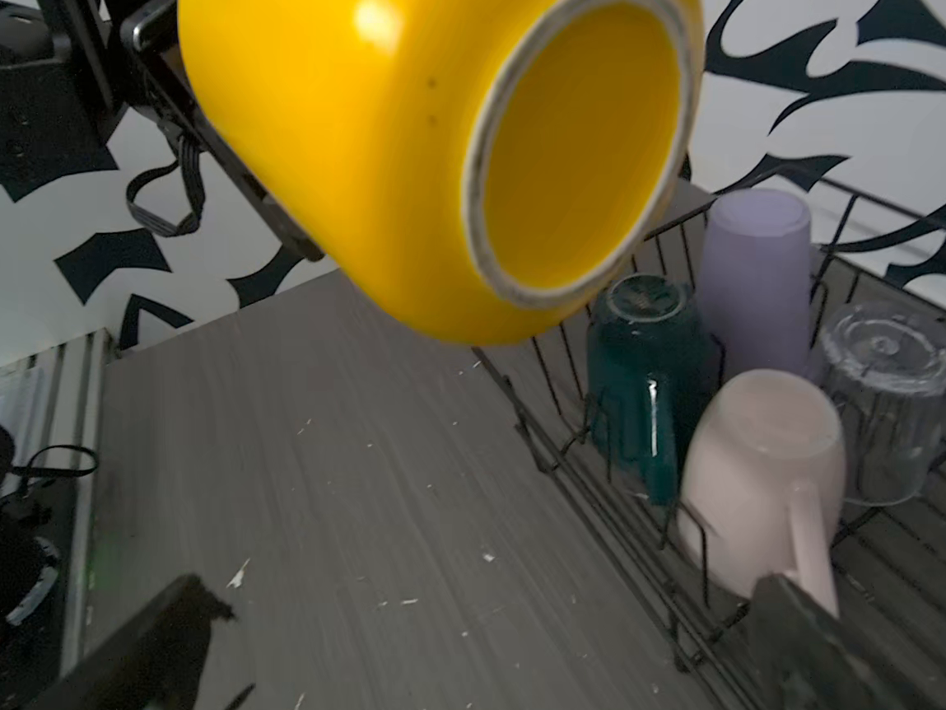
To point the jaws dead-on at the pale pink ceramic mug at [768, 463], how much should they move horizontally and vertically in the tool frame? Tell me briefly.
Go 136 mm to the right and 98 mm down.
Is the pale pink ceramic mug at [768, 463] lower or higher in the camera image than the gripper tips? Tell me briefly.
The pale pink ceramic mug at [768, 463] is higher in the camera image.
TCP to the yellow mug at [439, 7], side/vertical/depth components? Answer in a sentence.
The hand-frame displacement from the fingertips to the yellow mug at [439, 7] is 4 mm to the left, 86 mm up and 13 mm forward.
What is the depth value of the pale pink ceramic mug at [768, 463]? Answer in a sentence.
The depth of the pale pink ceramic mug at [768, 463] is 258 mm.
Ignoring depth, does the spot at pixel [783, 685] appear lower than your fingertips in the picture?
Yes.
